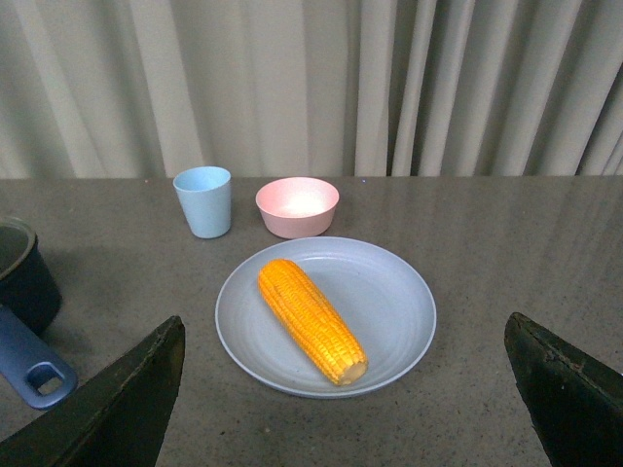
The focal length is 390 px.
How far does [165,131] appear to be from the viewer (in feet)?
2.187

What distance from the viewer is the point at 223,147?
0.712m

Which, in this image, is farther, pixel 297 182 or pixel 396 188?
pixel 396 188

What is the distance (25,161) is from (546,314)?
877 millimetres

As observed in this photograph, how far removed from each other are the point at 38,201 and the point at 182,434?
1.771ft

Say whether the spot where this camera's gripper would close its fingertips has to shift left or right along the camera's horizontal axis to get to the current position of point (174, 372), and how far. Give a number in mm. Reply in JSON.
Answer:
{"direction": "left", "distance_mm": 40}

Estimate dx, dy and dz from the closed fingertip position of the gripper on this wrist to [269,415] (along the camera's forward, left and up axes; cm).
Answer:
(22.5, 4.4, -12.8)

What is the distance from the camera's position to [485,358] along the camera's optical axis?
37.2cm

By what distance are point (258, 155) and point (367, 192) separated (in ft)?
0.699

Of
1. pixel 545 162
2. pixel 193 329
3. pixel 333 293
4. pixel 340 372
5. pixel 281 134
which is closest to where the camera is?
pixel 340 372

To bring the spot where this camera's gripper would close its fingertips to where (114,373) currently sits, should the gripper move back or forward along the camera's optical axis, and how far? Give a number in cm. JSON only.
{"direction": "back", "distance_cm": 2.5}

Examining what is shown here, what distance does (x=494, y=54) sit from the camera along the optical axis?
59.3cm

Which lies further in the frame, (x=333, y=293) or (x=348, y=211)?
(x=348, y=211)

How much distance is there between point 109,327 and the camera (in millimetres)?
411

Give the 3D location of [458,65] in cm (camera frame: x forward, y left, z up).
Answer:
(58.6, -22.3, 26.3)

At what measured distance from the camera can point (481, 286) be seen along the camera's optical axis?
46.1cm

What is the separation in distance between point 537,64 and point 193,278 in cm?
61.3

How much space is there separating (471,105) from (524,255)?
28.2 cm

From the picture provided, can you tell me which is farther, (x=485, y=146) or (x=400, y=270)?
(x=485, y=146)

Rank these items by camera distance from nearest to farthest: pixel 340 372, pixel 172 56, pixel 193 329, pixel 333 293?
pixel 340 372
pixel 193 329
pixel 333 293
pixel 172 56

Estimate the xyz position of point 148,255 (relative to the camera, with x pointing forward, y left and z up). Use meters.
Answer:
(0.520, 0.220, -0.023)

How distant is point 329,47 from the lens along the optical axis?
1.957 ft

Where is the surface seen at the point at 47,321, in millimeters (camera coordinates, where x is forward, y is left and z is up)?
(416, 286, -91)

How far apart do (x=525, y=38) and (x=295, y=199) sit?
1.460 feet

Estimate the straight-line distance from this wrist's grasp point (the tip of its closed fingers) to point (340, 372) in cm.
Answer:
25.0

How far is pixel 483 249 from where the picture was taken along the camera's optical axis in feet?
1.719

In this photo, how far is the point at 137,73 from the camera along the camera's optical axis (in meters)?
0.640
